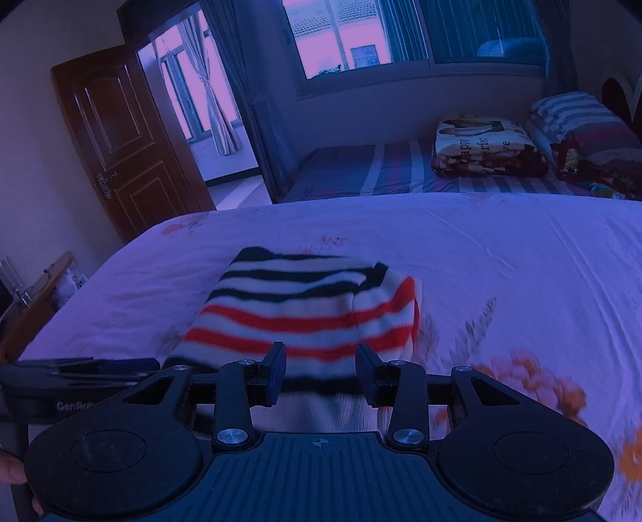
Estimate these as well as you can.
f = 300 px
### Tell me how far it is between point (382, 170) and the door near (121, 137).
186.1 centimetres

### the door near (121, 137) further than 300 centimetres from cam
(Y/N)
N

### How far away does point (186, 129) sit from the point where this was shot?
355.8 centimetres

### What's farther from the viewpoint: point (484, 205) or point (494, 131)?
point (494, 131)

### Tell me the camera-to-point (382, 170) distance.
131.4 centimetres

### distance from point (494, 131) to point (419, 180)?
46.2 centimetres

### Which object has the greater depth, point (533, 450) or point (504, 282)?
point (504, 282)

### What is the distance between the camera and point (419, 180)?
112.2 centimetres

